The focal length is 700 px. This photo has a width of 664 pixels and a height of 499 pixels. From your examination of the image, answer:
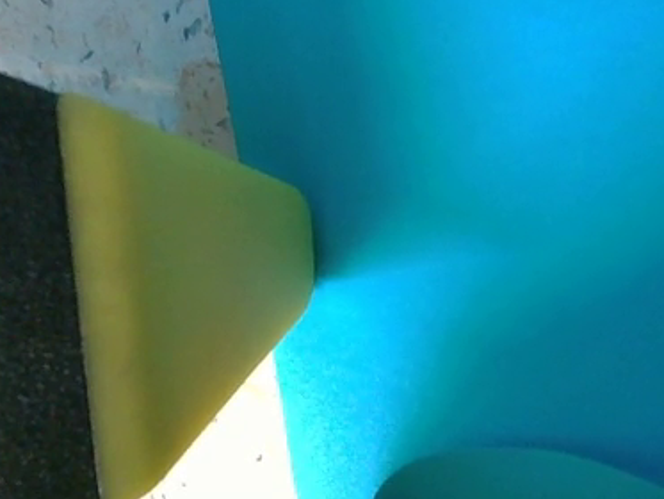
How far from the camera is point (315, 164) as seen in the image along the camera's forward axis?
0.089m

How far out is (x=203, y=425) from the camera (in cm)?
6.6

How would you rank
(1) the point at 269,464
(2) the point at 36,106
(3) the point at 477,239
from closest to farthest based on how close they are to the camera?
1. (2) the point at 36,106
2. (3) the point at 477,239
3. (1) the point at 269,464

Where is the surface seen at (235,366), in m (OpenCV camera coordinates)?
(-0.010, 0.012, 0.071)

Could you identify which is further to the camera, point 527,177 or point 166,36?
point 166,36

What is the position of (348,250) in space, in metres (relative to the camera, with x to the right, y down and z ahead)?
(0.002, 0.000, 0.088)

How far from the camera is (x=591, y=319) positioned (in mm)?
68

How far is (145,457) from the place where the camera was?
59 mm

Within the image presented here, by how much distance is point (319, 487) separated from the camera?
9.7 cm

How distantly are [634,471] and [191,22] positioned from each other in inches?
3.16

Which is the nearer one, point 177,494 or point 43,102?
point 43,102

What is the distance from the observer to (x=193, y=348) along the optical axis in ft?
0.213

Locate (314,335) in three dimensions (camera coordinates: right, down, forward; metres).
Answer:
(-0.002, 0.012, 0.094)

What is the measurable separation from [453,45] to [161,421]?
0.157 feet

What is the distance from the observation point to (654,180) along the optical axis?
0.205ft

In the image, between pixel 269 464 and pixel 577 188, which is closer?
pixel 577 188

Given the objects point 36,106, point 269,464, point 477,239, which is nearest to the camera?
point 36,106

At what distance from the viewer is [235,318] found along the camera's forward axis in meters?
0.071

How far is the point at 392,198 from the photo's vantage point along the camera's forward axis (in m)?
0.082

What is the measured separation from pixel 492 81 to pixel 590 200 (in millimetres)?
16

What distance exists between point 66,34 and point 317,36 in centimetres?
5.5

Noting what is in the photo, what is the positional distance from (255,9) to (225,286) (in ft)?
0.135
